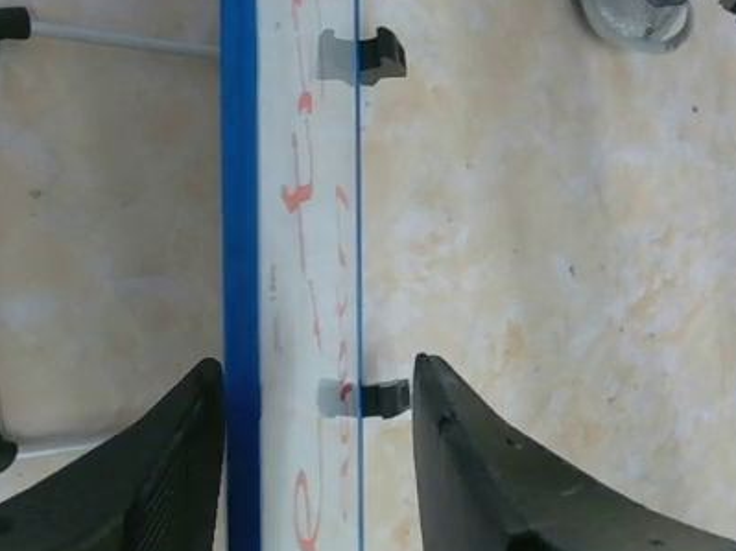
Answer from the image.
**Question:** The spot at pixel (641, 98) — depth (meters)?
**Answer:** 0.477 meters

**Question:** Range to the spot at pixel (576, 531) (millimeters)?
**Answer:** 72 millimeters

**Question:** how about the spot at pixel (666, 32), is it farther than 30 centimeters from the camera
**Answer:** yes

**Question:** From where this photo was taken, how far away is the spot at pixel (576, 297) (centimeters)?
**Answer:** 44.9 centimeters

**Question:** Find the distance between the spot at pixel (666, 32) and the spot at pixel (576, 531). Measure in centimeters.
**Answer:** 44.3 centimeters

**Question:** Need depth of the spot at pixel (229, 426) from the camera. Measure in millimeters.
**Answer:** 127 millimeters

